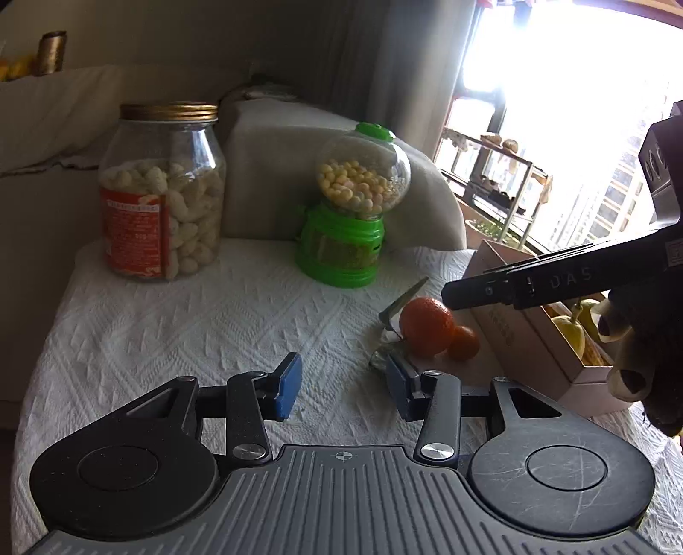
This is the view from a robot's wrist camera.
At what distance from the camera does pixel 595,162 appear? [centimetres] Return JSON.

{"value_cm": 150.8}

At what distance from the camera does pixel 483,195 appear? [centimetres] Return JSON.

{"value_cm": 191.4}

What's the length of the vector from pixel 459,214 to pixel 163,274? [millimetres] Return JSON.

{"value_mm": 308}

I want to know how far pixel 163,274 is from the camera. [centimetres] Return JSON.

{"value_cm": 22.8}

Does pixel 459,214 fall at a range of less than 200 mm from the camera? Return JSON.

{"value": false}

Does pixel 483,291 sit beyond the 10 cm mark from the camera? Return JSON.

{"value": true}

